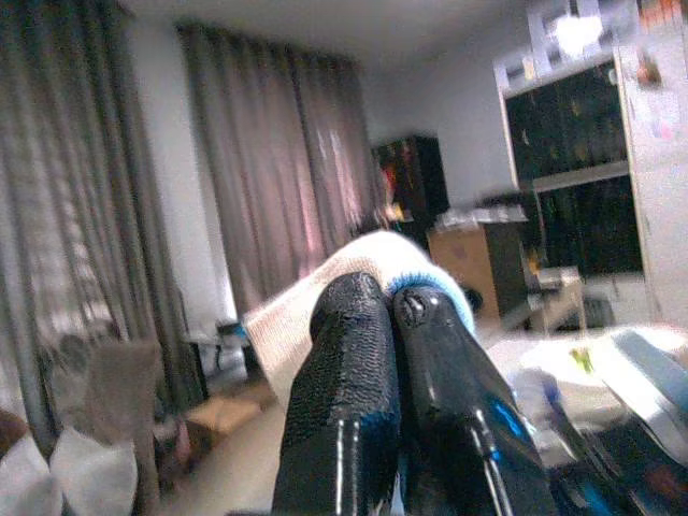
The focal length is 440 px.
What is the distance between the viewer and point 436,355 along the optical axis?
0.220 feet

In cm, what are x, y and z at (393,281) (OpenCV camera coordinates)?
(0.9, 0.5, 9.3)

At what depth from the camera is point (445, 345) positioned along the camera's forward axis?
0.07m

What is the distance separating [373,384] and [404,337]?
0.049 ft

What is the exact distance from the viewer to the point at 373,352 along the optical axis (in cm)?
6.7

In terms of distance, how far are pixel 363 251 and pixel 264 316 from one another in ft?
0.13

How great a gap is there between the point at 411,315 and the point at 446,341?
0.036ft

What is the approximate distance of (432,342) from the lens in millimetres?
70

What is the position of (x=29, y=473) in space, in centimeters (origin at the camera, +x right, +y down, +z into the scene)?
(-70.9, 47.7, 96.2)

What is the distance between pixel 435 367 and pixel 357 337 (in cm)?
1.3

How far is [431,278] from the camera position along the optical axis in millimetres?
92

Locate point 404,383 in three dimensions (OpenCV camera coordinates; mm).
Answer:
(8, 19, 68)

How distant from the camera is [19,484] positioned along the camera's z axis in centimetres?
94.1

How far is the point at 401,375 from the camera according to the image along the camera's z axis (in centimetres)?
6.9

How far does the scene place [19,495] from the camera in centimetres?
92.1

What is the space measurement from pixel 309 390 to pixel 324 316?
19mm

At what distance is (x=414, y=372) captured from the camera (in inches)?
2.63
